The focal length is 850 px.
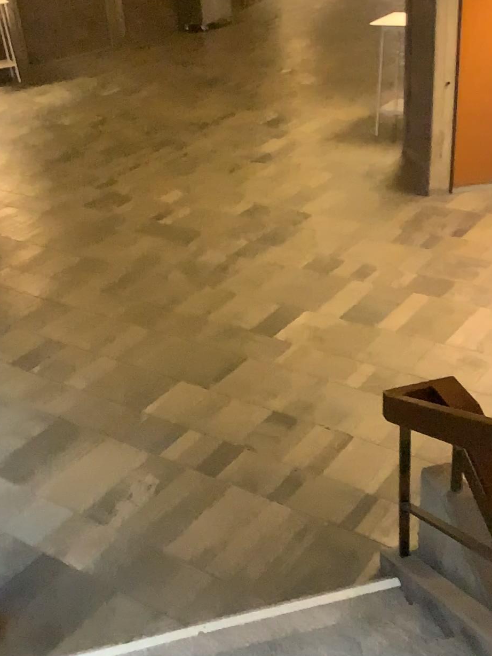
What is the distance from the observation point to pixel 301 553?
4.03m

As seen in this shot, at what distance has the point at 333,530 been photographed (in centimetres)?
417

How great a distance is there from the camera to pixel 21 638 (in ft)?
12.0

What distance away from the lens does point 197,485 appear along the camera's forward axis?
4613 millimetres

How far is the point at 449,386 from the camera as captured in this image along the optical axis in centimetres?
331

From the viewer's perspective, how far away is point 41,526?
438 cm

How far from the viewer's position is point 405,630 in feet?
10.3

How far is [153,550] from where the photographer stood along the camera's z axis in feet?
13.7

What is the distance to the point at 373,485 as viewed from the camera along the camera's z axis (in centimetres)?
445
